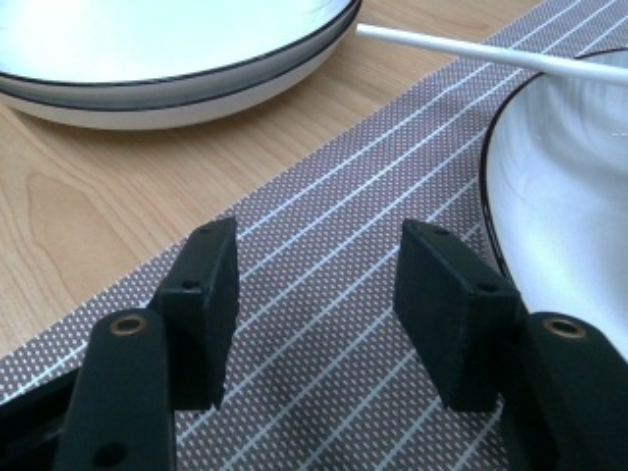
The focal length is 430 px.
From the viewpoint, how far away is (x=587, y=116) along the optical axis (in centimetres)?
16.6

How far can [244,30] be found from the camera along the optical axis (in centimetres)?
19.9

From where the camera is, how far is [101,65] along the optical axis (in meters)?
0.18

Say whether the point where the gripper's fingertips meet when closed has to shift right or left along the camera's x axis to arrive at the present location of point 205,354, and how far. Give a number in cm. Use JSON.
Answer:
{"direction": "left", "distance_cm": 1.7}

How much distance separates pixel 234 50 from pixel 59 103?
0.283 ft

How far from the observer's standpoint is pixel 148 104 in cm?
13.1

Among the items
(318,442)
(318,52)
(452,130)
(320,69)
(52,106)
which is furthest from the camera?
(320,69)

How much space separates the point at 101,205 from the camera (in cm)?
14.6

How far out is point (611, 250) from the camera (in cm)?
14.0

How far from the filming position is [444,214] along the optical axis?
155 millimetres

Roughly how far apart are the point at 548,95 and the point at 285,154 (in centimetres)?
9.4

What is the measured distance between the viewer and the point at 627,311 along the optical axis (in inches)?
5.01

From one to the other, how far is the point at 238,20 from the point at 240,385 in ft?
0.56

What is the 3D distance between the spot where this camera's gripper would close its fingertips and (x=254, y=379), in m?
0.04

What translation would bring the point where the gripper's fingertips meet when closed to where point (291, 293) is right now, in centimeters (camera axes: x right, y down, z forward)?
(-0.6, 1.2, 1.9)

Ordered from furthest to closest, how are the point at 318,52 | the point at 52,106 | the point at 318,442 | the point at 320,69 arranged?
the point at 320,69 → the point at 318,52 → the point at 52,106 → the point at 318,442

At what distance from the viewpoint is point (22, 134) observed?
0.16m

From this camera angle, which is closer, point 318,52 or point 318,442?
point 318,442

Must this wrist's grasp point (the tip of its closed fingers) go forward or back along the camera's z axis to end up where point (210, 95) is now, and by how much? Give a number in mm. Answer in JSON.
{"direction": "forward", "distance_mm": 23}

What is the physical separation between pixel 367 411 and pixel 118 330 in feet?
0.24

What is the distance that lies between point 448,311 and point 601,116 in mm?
135

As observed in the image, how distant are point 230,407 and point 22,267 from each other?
0.269 feet

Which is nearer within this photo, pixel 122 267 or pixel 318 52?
pixel 122 267

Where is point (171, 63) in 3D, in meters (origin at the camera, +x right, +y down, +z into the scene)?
(-0.063, -0.077, 0.184)

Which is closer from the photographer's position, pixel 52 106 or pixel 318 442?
pixel 318 442

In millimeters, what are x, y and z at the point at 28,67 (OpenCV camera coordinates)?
(-120, -71, 168)

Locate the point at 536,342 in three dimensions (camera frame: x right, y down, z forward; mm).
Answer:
(32, 16, 65)
